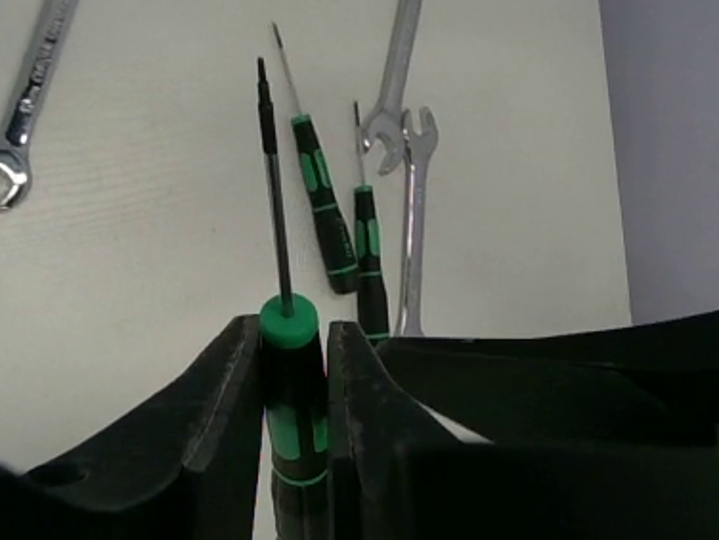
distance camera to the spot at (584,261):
61.2 cm
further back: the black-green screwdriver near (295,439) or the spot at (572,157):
The spot at (572,157)
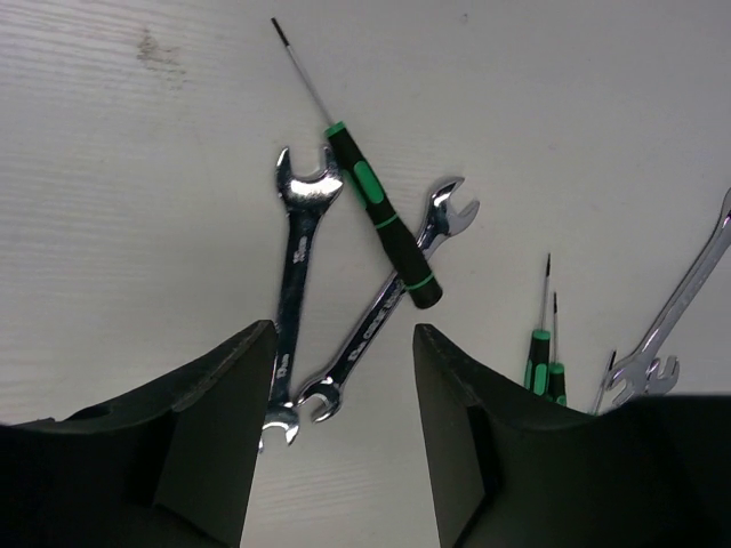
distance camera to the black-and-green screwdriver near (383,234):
21.1 cm
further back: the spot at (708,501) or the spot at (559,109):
The spot at (559,109)
